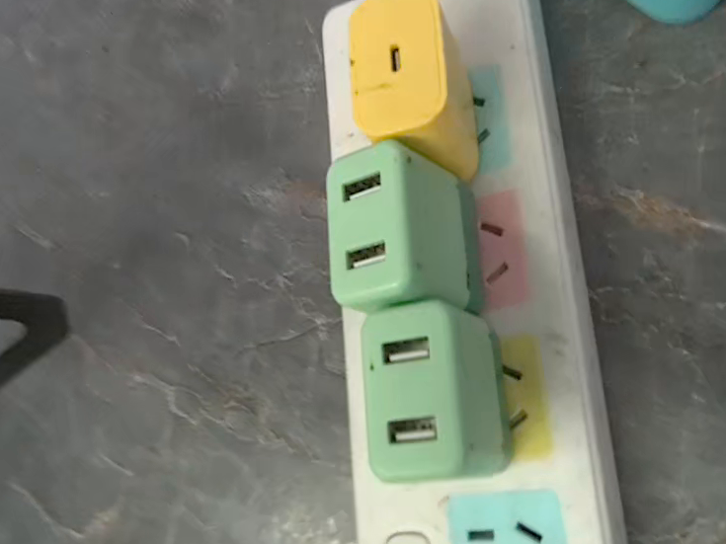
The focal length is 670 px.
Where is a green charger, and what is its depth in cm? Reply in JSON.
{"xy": [402, 246], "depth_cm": 16.9}
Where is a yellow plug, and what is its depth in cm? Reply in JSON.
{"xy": [409, 73], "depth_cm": 18.2}
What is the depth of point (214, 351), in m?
0.28
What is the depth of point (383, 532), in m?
0.21
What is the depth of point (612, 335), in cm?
21.4
